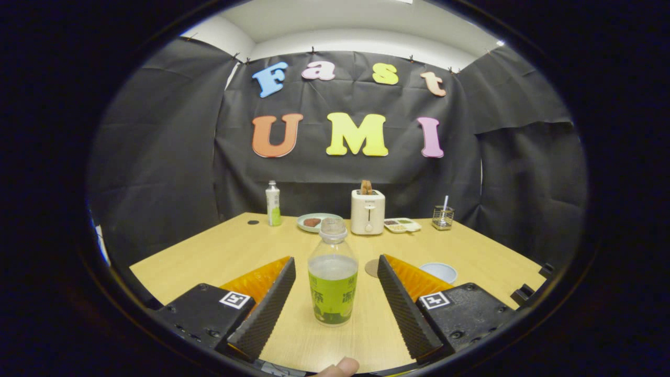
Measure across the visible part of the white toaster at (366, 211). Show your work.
Actual size ≈ 12.1 cm
Edge pixels: (351, 211), (384, 212)
Size in pixels = √((384 − 351)² + (212 − 211)²) = 33 px
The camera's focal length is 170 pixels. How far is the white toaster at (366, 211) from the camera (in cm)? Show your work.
Distance from the camera = focal length × actual size ÷ size in pixels = 170 × 12.1 ÷ 33 = 62.3 cm
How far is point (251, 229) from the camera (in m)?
0.596
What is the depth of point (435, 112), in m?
0.882
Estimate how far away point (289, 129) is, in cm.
87.1
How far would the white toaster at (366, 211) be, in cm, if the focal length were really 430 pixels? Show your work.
Distance from the camera = focal length × actual size ÷ size in pixels = 430 × 12.1 ÷ 33 = 157.7 cm
